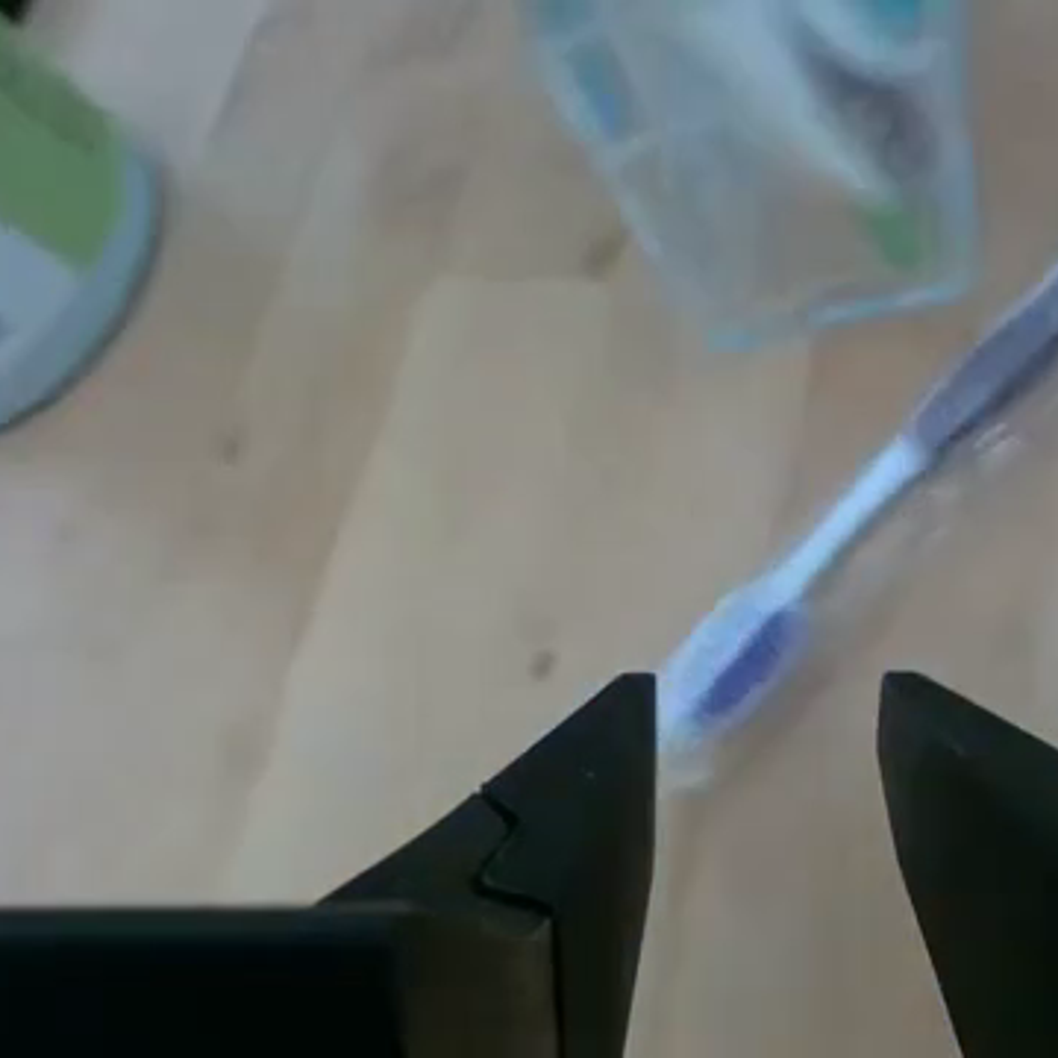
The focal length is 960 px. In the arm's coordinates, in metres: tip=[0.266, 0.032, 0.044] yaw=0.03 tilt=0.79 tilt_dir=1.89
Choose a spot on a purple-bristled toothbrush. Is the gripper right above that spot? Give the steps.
Purple-bristled toothbrush: at (742, 650)
Where the gripper would land: (825, 775)
Gap right in the picture ≈ -0.013 m
Gap up in the picture ≈ 0.022 m
Picture right, in the arm's axes = (cos(yaw), sin(yaw)) = (cos(0.03), sin(0.03)) = (1.000, 0.030)
Picture up, in the arm's axes = (-sin(yaw), cos(yaw)) = (-0.030, 1.000)
Move = gap right * picture right + gap up * picture up = -0.013 * (1.000, 0.030) + 0.022 * (-0.030, 1.000) = (-0.014, 0.022) m
New position = tip + move = (0.266, 0.032) + (-0.014, 0.022) = (0.252, 0.054) m
Length of the move = sqrt((-0.014)^2 + 0.022^2) = 0.026 m
Lined up (within 0.02 m)? 0.026 >= 0.02, so no
